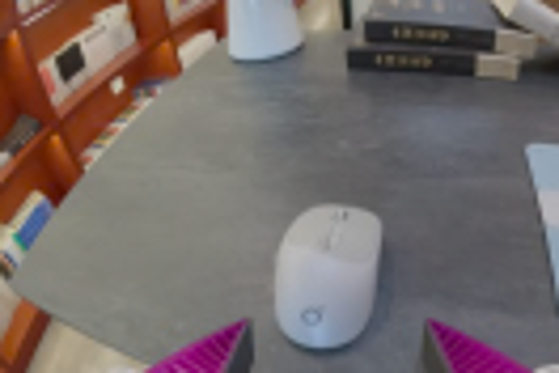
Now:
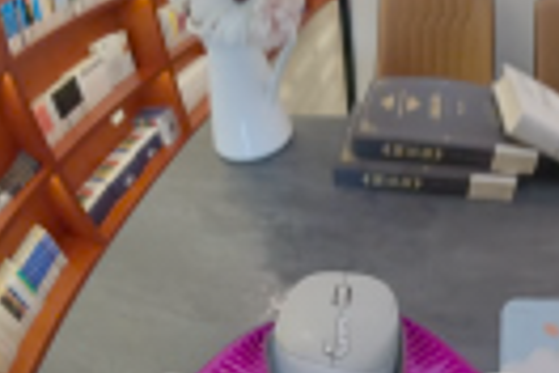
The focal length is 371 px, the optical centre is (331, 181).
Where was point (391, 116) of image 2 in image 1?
[399, 11]
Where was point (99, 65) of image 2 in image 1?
[102, 33]
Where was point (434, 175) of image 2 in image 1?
[441, 54]
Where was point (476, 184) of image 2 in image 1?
[482, 62]
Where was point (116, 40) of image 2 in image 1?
[119, 10]
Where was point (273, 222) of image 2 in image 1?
[290, 95]
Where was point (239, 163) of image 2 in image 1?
[253, 62]
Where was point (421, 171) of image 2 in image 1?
[429, 51]
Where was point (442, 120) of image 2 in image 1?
[445, 14]
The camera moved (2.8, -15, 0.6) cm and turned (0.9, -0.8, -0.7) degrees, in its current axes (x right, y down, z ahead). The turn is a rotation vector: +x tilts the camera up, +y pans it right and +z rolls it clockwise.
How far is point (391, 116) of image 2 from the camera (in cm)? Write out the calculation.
In image 1: (399, 11)
Lens distortion: too large to triangulate
Depth by eye: about 48.4 cm
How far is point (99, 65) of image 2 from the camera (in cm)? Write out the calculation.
In image 1: (102, 33)
Lens distortion: too large to triangulate
Depth by eye: about 139.4 cm
